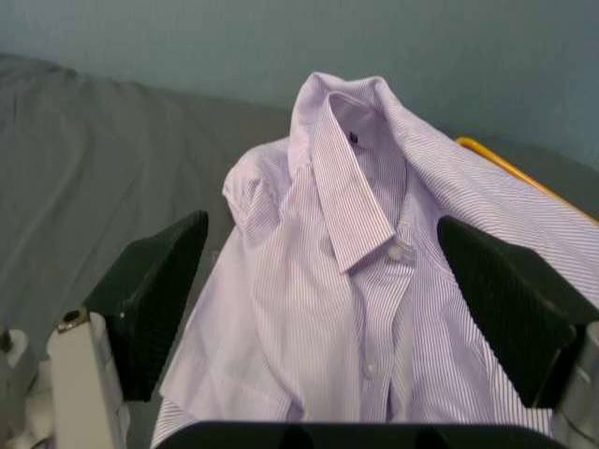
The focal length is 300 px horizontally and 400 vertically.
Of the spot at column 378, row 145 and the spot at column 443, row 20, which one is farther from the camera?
Out of the spot at column 443, row 20 and the spot at column 378, row 145, the one further from the camera is the spot at column 443, row 20.
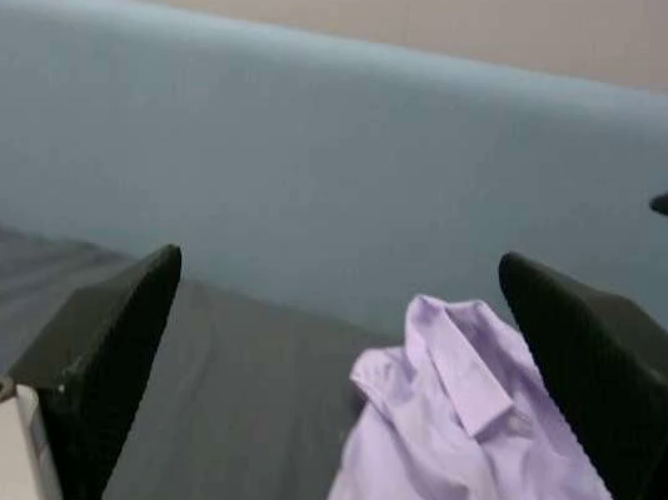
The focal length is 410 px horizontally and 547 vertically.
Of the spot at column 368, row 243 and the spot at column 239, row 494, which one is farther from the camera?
Out of the spot at column 239, row 494 and the spot at column 368, row 243, the one further from the camera is the spot at column 368, row 243.
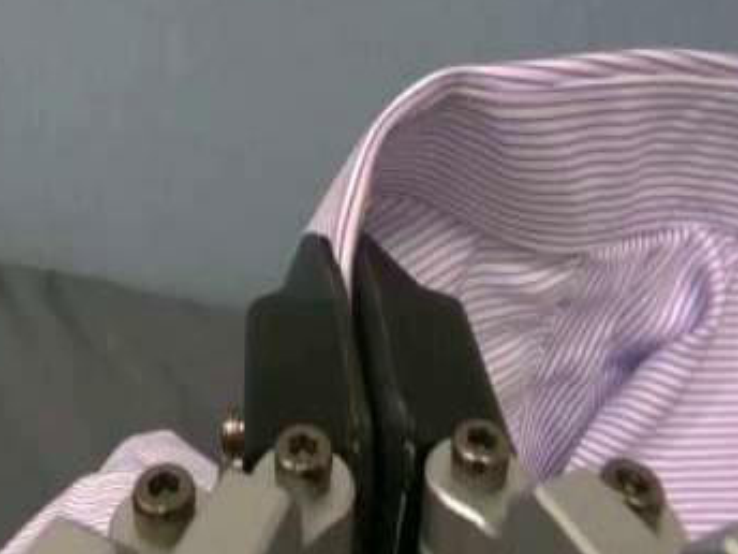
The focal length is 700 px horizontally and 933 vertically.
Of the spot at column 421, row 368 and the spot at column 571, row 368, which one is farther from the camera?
Out of the spot at column 571, row 368 and the spot at column 421, row 368, the one further from the camera is the spot at column 571, row 368.
